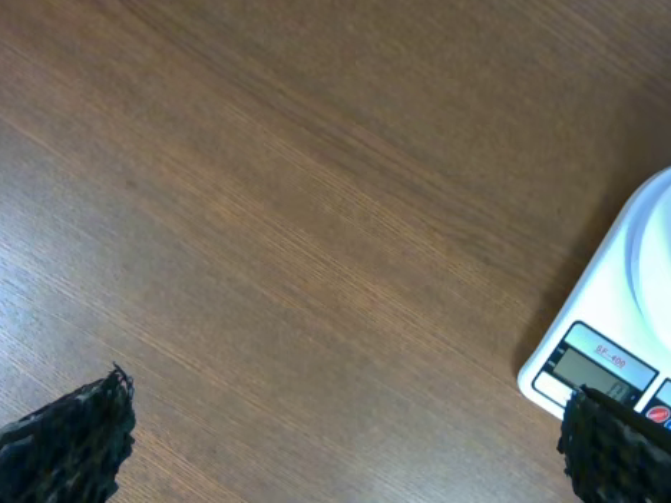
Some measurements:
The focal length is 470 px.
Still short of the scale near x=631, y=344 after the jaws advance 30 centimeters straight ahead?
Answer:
no
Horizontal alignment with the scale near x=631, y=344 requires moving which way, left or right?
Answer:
right
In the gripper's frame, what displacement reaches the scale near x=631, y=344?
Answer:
right by 18.3 centimeters, then down by 12.2 centimeters, then forward by 17.7 centimeters
